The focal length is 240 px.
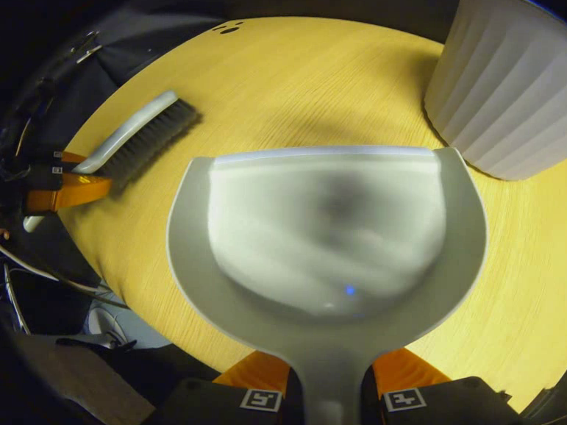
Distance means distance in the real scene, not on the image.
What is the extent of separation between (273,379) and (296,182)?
143 millimetres

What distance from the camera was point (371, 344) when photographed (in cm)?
10.1

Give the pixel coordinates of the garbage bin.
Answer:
(524, 92)

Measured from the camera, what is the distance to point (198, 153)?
0.251 meters

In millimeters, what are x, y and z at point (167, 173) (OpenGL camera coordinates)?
(-139, 54, -251)

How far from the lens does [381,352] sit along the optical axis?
0.091 m

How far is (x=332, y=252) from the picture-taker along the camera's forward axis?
0.158m

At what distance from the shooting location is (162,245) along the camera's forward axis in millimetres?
221

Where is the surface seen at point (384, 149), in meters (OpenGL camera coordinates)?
(0.071, 0.054, -0.155)

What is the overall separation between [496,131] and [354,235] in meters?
0.165

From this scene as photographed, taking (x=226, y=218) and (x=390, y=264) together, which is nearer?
(x=390, y=264)

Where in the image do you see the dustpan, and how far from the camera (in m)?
(329,231), 0.162 m

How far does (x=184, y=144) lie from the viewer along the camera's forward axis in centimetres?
26.2

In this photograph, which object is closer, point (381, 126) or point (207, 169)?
point (207, 169)

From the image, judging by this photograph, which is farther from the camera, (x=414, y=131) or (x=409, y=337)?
(x=414, y=131)

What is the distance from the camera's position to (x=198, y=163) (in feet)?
0.578

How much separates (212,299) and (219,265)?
3.7 centimetres

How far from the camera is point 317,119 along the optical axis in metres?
0.241
